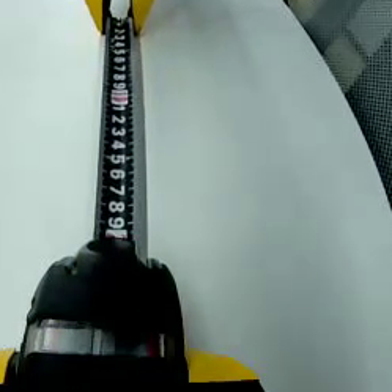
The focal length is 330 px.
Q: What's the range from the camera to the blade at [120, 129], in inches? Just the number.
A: 8.1
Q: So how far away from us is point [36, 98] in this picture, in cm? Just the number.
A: 21.9
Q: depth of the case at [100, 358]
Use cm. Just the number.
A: 7.5
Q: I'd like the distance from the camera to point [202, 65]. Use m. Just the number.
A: 0.259
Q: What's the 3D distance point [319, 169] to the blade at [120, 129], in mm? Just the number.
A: 138
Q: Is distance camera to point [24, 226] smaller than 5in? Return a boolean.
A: false
